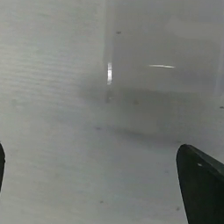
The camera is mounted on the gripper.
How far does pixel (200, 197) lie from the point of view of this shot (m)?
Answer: 0.117
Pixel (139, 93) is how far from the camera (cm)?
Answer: 19.0
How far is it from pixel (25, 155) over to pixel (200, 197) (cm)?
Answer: 13.2
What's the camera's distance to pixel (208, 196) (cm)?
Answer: 10.9
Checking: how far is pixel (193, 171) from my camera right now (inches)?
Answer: 4.9
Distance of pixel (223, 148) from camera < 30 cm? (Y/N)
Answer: Y
